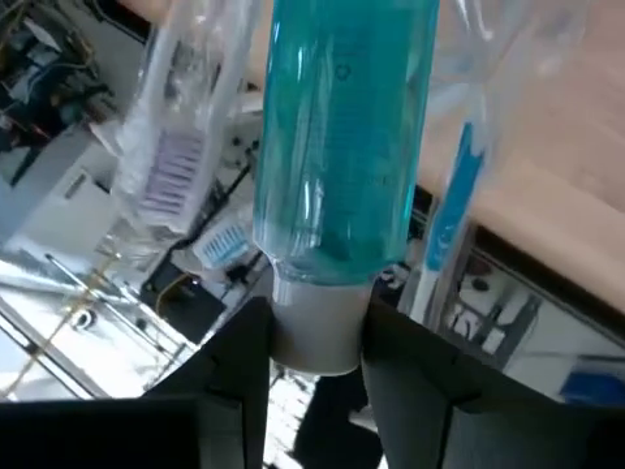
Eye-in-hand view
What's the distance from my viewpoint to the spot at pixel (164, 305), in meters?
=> 2.80 metres
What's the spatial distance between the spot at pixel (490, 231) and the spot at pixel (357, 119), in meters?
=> 0.33 metres
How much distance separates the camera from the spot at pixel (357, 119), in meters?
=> 0.08 metres
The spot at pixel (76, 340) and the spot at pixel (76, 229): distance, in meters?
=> 1.15 metres
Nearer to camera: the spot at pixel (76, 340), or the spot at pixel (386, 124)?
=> The spot at pixel (386, 124)
